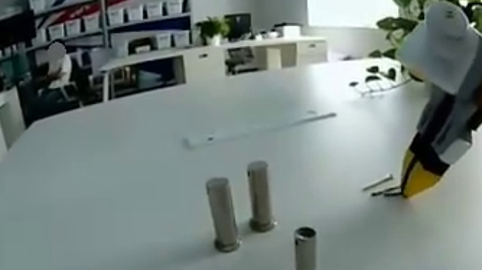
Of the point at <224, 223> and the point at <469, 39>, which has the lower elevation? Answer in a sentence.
The point at <224, 223> is lower.

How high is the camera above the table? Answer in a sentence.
It's 18.3 centimeters up.

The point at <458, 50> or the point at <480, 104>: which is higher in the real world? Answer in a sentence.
It's the point at <458, 50>.

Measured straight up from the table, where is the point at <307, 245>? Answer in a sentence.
It's 5.8 centimeters up.

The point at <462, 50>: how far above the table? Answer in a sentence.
Its height is 16.8 centimeters.

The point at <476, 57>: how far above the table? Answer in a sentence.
Its height is 16.3 centimeters.

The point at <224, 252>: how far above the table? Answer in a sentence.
Its height is 0.0 centimeters.

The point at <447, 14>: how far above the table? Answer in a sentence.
Its height is 19.6 centimeters.

